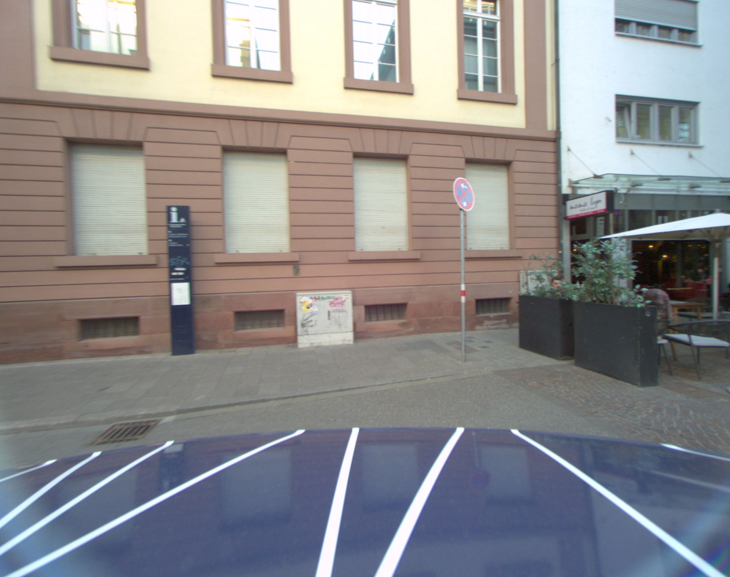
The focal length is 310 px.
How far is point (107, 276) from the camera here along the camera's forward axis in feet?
18.4

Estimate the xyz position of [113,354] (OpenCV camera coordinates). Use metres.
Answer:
(-4.66, 1.21, 5.66)

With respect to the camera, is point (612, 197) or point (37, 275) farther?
point (612, 197)

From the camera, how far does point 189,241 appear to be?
5.87 m

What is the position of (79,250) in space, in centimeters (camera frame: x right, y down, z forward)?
(-540, -72, 566)

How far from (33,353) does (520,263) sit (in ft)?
33.1

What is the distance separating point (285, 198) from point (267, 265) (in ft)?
4.86

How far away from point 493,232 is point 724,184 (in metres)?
7.47

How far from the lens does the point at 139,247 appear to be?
19.3ft

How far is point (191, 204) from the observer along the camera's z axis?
19.2 feet

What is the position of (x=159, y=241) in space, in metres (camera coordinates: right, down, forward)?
(-3.73, -0.86, 5.46)

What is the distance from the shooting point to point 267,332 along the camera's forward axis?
641 cm

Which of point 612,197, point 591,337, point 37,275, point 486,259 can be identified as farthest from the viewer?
point 612,197

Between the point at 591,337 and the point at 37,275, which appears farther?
the point at 37,275

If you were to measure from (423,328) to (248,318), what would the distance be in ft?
12.4

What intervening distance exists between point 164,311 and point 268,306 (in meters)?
1.92

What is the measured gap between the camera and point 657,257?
11.0m

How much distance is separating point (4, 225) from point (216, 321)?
389 cm

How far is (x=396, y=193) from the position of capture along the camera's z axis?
6.98 metres

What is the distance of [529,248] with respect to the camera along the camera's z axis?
7628 mm

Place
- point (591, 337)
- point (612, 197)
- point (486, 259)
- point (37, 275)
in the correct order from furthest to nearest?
point (612, 197)
point (486, 259)
point (37, 275)
point (591, 337)

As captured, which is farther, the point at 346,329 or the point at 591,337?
the point at 346,329

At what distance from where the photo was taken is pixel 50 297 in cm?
541
